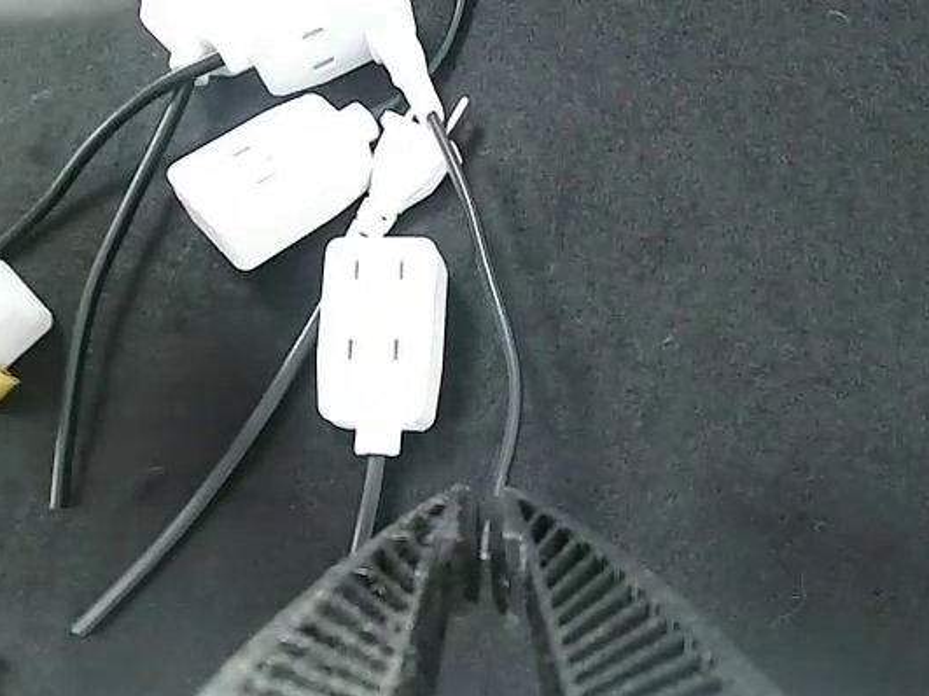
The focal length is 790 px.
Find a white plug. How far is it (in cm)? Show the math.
Position in the image: (268, 182)
Endpoints: (198, 224), (372, 120)
Span in pixels = √((372 - 198)² + (224 - 120)²) = 203 px
True span ≈ 5.6 cm
Depth = focal length · true span / span in pixels = 790 · 5.6 / 203 = 21.8 cm
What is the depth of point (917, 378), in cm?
21.0
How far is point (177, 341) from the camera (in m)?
0.225
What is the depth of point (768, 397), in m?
0.211
